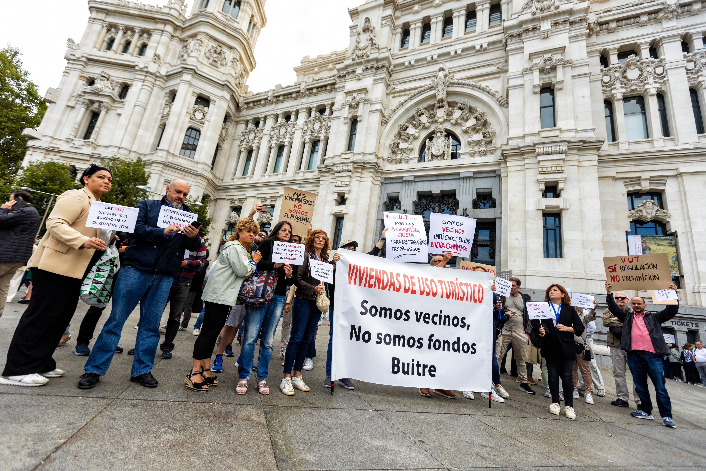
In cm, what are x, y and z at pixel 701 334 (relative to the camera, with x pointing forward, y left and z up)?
(1162, -1340, -380)

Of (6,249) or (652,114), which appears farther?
(652,114)

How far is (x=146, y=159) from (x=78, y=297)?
25238mm

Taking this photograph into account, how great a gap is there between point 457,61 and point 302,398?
2147 cm

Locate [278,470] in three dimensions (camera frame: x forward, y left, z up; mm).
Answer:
(2199, 543, -1711)

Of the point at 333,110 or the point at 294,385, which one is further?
the point at 333,110

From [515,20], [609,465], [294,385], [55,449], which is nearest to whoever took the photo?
[55,449]

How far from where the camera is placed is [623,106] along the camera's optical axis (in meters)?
16.3

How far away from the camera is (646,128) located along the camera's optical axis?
1555cm

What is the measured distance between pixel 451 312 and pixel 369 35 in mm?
22959

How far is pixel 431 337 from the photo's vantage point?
4.68m

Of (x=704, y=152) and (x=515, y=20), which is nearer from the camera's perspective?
(x=704, y=152)

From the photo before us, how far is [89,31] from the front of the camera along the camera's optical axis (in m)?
27.6

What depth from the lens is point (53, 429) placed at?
2.25 meters

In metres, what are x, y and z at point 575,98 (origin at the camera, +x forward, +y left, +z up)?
(15.12, -11.12, 6.87)

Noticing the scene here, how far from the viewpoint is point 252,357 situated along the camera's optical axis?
12.8 feet

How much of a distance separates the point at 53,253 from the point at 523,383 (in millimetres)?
8036

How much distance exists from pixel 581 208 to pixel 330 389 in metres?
14.4

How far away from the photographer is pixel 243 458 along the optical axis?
7.54 ft

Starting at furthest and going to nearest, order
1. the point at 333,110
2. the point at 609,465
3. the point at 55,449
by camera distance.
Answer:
the point at 333,110
the point at 609,465
the point at 55,449

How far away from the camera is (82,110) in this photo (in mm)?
25641

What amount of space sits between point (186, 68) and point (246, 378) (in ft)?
96.7

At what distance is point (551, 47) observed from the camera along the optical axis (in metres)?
15.9
